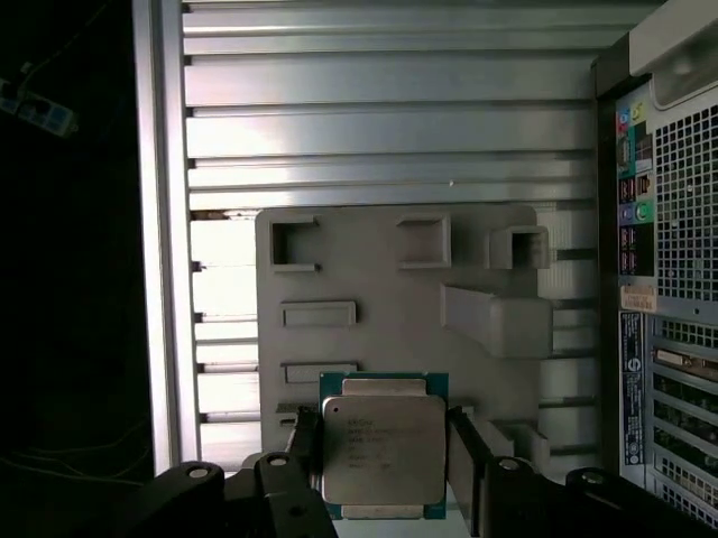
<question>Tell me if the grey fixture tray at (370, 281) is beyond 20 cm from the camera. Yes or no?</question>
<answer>yes</answer>
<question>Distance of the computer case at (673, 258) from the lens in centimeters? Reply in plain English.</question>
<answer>About 28.0 cm from the camera.</answer>
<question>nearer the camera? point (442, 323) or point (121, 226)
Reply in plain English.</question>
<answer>Should be point (442, 323).</answer>
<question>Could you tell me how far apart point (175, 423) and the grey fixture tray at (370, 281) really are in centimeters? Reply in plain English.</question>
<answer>19.0 cm</answer>
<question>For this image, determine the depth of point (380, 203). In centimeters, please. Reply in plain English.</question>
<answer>34.6 cm.</answer>
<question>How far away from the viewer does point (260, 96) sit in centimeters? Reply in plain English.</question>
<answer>The depth is 34.1 cm.</answer>
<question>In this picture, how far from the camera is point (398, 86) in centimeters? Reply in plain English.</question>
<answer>Its depth is about 34.3 cm.</answer>
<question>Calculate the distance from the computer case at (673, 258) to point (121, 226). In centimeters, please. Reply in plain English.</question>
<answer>I'd say 121.2 cm.</answer>
